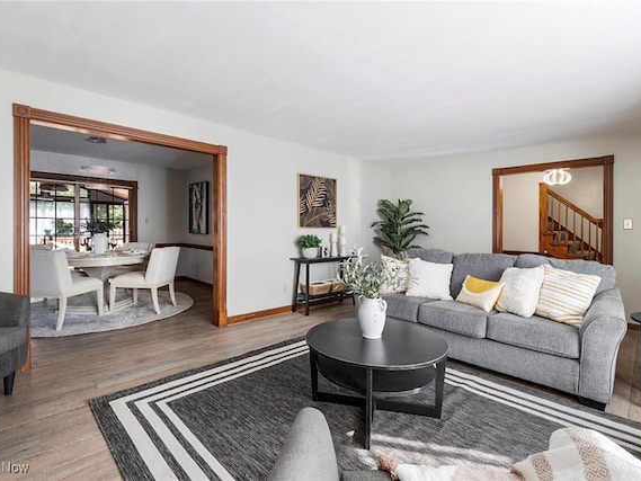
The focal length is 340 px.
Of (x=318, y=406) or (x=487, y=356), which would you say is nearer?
(x=318, y=406)

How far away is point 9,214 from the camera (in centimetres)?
273

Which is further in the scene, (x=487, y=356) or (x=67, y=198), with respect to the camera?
(x=67, y=198)

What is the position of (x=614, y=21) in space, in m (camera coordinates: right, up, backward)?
(1.67, 1.24, -1.89)

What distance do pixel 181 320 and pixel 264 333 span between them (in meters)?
1.24

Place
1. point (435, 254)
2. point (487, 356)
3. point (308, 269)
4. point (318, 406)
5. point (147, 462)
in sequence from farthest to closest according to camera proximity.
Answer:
point (308, 269) > point (435, 254) > point (487, 356) > point (318, 406) > point (147, 462)

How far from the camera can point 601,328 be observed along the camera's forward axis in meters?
2.19

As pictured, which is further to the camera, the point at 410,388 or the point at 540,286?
the point at 540,286

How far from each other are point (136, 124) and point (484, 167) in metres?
4.76

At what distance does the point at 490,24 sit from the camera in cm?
194

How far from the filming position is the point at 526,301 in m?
2.76

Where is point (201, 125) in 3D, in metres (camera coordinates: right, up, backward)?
(-1.35, 1.30, -3.86)

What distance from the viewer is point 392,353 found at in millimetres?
2012

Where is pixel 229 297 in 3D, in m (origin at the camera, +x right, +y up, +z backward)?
(-1.11, -0.70, -4.15)

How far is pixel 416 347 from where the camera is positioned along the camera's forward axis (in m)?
2.11

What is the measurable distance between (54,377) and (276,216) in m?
2.84

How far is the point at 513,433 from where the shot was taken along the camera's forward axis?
1.95 m

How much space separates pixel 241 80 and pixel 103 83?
1.19 m

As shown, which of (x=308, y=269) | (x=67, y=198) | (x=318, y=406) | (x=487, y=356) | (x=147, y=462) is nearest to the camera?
(x=147, y=462)

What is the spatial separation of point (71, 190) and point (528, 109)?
7.53 m

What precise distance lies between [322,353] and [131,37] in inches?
90.5

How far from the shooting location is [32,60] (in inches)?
98.8

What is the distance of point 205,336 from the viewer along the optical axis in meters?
3.71
